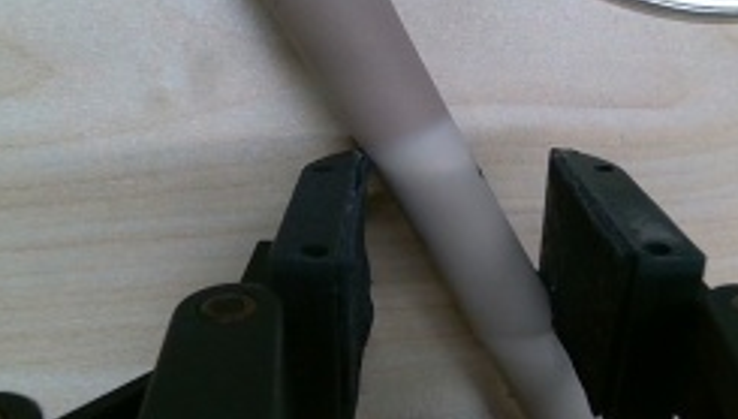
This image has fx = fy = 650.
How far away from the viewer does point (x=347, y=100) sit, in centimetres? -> Its depth is about 9.8cm.
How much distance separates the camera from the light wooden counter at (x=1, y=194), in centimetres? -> The light wooden counter at (x=1, y=194) sits about 10.7cm away.
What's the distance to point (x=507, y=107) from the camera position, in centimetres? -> I'd estimate 12.0cm.
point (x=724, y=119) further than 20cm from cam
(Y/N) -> N
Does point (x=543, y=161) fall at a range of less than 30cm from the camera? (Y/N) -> Y
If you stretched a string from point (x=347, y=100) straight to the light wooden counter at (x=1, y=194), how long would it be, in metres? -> Approximately 0.058m.
